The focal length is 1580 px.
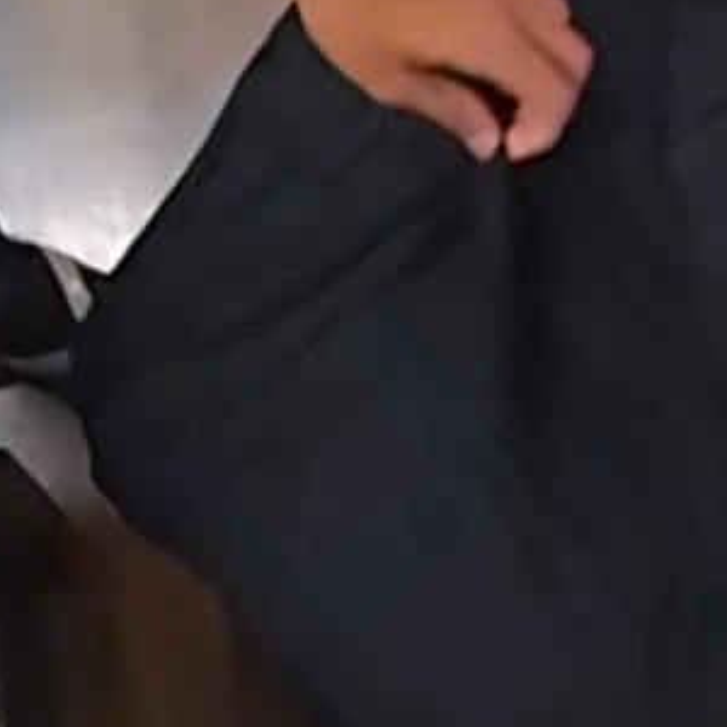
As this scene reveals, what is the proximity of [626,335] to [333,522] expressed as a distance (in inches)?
6.53

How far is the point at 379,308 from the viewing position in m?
0.766

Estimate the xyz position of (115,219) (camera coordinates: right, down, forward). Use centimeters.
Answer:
(-21.4, -12.4, 136.2)

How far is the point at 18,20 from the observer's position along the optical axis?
1424mm

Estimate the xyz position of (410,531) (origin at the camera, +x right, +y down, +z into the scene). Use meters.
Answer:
(0.022, 0.080, 0.748)

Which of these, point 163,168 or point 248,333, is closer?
point 248,333

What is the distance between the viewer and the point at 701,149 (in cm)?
75.4

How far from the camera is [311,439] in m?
0.766

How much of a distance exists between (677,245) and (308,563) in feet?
0.764

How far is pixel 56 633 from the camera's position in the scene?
113.9 centimetres

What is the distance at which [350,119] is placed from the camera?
2.563 feet

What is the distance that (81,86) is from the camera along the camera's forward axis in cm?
141.1

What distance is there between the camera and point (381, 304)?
2.511 feet

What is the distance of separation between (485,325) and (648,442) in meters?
0.094

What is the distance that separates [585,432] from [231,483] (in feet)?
0.571

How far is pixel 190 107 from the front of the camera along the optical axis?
1.415 metres

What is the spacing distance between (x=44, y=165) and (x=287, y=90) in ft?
2.073

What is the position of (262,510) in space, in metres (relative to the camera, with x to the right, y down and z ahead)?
(-0.049, 0.071, 0.766)

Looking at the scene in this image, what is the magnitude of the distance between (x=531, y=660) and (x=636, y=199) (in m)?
0.223
